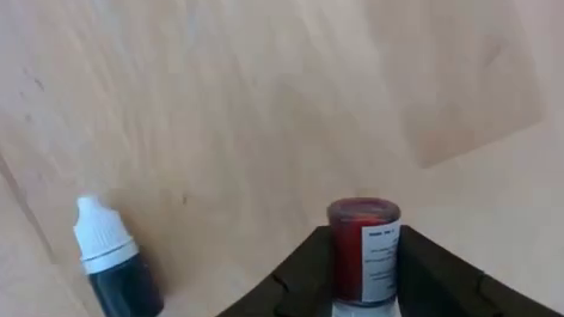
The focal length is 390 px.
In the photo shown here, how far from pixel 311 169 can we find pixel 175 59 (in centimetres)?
6.2

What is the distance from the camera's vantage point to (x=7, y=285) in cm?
16.2

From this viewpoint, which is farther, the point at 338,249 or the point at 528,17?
the point at 528,17

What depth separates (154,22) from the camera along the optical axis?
14.3cm

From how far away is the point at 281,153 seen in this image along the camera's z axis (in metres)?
0.144

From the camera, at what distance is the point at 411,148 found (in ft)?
0.452

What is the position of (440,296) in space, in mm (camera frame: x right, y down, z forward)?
(29, 25, 66)

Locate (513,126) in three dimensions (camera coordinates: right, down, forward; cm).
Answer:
(8.4, -1.2, 13.3)

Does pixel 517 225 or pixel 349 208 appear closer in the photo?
pixel 349 208

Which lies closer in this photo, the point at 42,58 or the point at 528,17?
the point at 528,17

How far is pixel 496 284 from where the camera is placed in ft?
0.215

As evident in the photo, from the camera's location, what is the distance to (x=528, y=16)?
128 mm

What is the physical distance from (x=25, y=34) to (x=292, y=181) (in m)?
0.108

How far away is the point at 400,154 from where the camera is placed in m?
0.139

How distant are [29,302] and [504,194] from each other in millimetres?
191

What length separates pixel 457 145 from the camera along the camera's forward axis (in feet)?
0.446

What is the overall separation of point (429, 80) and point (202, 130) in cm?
8.4
